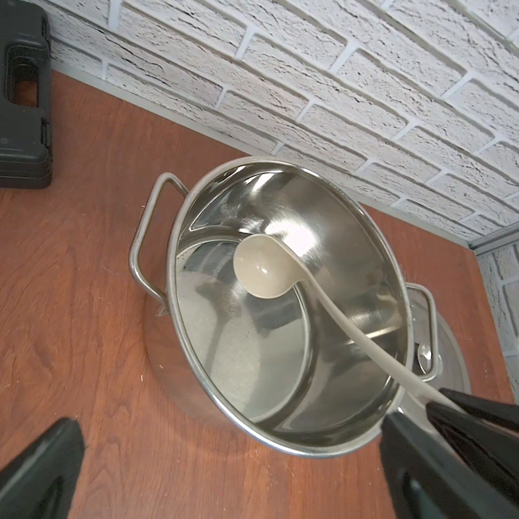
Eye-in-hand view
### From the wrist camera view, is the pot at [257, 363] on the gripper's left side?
No

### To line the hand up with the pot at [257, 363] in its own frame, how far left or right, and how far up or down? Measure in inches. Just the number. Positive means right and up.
[1.2, -9.0]

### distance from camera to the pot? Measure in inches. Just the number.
16.3

